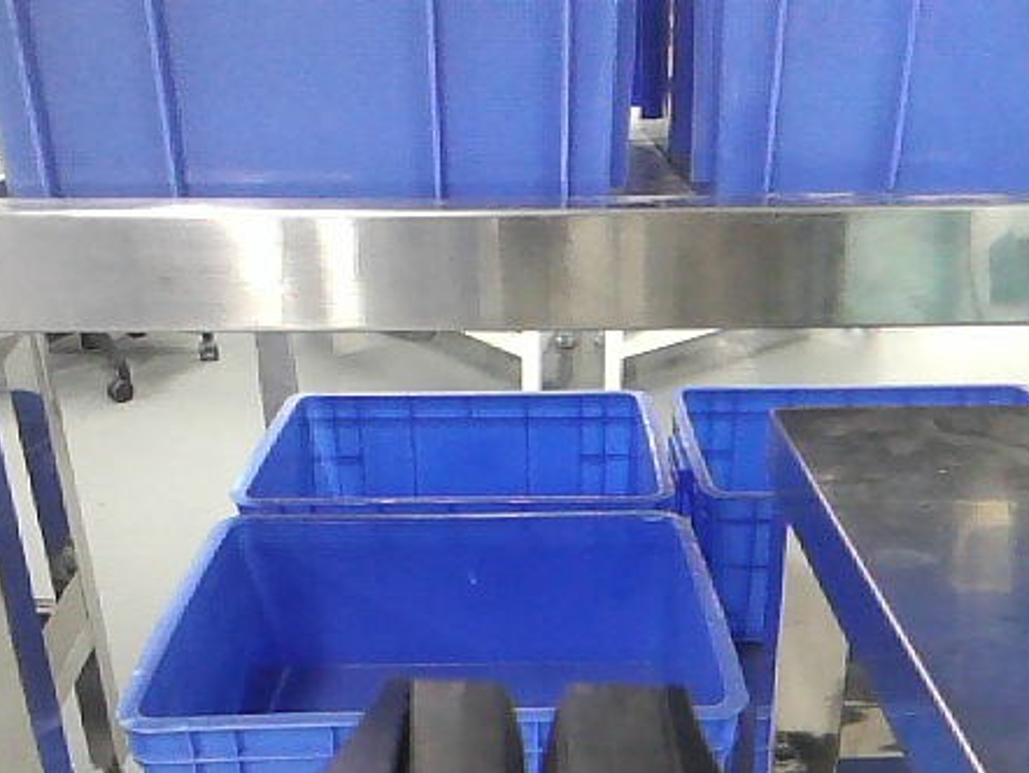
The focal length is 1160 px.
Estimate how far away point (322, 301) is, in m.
0.55
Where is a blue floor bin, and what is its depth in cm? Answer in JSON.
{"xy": [299, 611], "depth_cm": 103.4}
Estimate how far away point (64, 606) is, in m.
1.30
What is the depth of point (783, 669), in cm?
62.5
